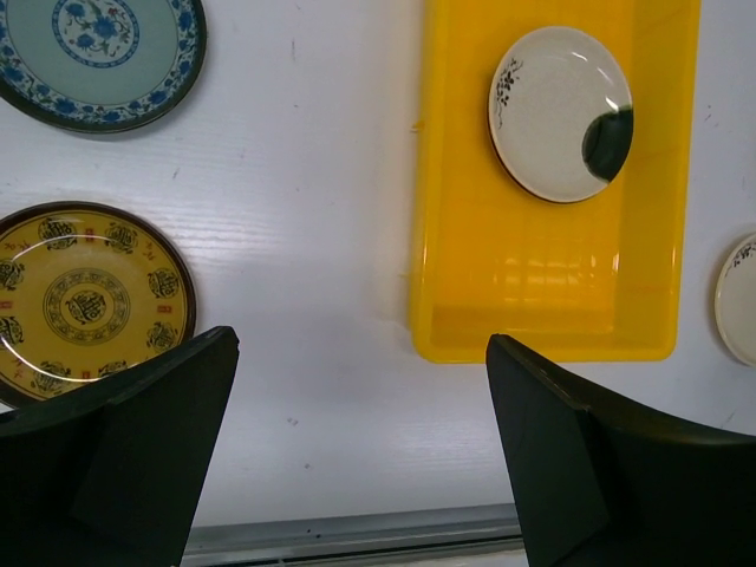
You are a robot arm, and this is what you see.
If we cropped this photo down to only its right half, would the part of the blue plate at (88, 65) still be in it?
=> no
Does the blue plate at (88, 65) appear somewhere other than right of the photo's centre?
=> yes
